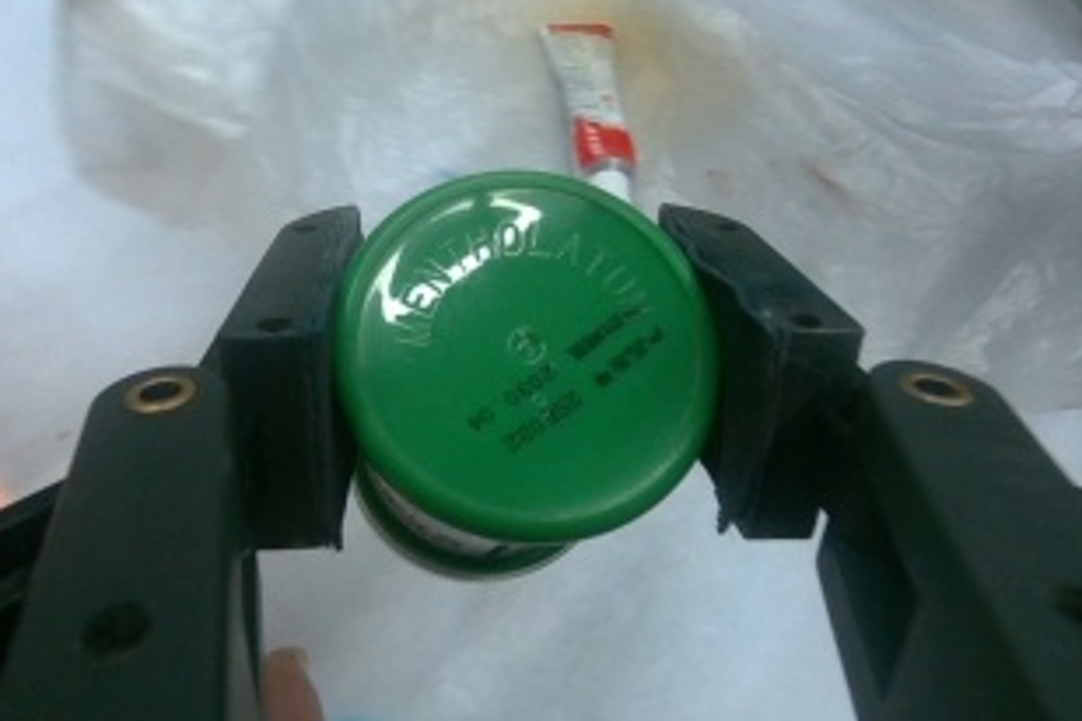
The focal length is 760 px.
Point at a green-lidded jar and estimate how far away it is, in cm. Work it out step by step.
Position in the image: (526, 341)
Endpoints: (493, 176), (562, 552)
Apparent span = sqrt((562 - 493)^2 + (552 - 176)^2) = 382 px
True span: about 3.5 cm
Distance = focal length * true span / apparent span = 760 * 3.5 / 382 = 7.0 cm
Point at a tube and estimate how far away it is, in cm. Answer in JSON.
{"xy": [579, 43], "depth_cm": 32.7}
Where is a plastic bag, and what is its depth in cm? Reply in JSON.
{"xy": [915, 96], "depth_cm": 33.7}
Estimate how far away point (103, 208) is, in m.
0.255
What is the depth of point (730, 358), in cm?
7.0
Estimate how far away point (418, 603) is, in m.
0.185
